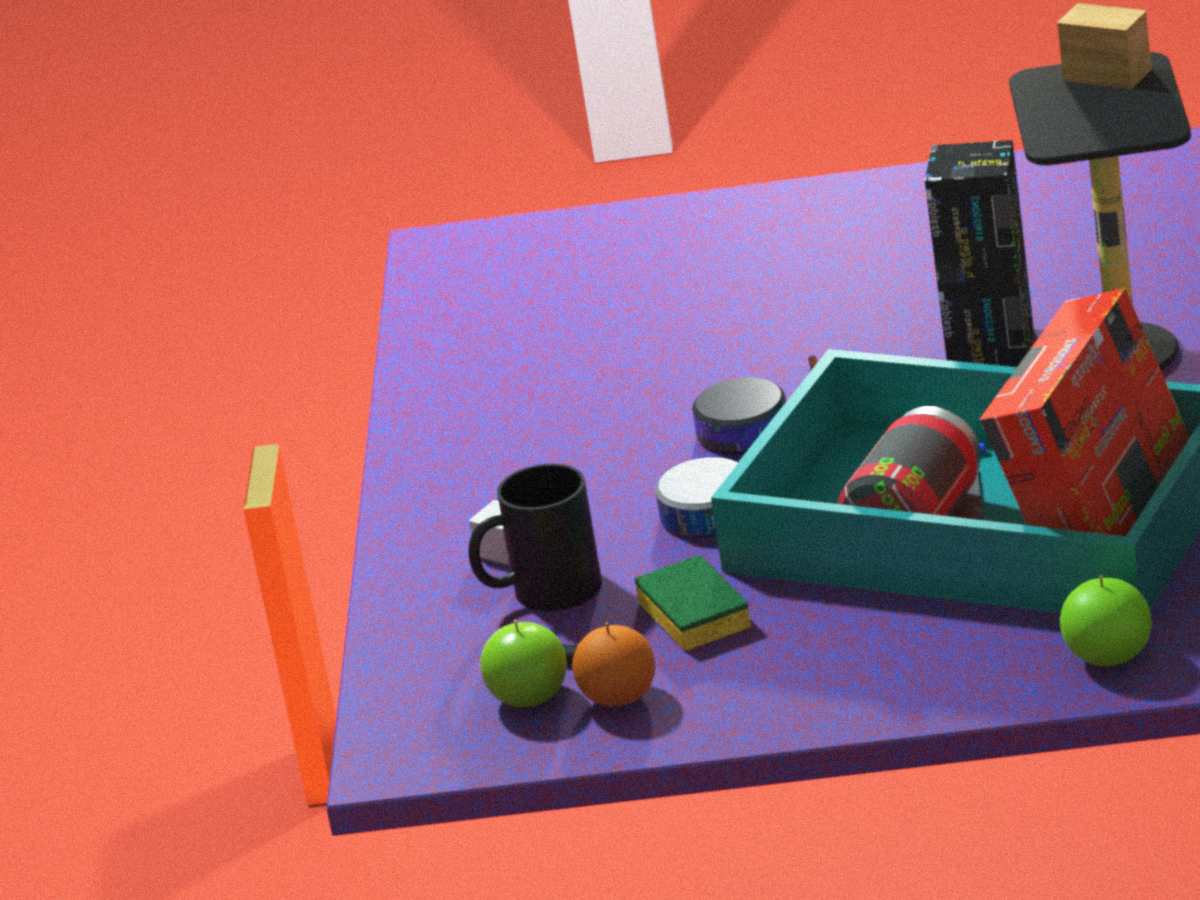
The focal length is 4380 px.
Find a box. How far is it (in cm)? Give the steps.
Pixel: (979, 252)
Endpoints: (966, 143), (991, 364)
Apparent size = √((991 − 966)² + (364 − 143)²) = 222 px
Real size ≈ 20.5 cm
Distance from the camera = focal length × real size / apparent size = 4380 × 20.5 / 222 = 404.5 cm
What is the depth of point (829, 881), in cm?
485.2
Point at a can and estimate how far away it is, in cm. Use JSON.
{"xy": [691, 496], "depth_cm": 380.8}
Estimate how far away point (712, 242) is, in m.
4.301
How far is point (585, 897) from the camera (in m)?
4.894
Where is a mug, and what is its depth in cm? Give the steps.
Pixel: (543, 538)
Endpoints: (518, 470), (542, 610)
Apparent size = √((542 − 518)² + (610 − 470)²) = 142 px
Real size ≈ 12.2 cm
Distance from the camera = focal length × real size / apparent size = 4380 × 12.2 / 142 = 376.3 cm
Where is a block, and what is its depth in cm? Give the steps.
Pixel: (1104, 45)
Endpoints: (1059, 41), (1149, 50)
Apparent size = √((1149 − 1059)² + (50 − 41)²) = 90 px
Real size ≈ 7.9 cm
Distance from the camera = focal length × real size / apparent size = 4380 × 7.9 / 90 = 384.5 cm
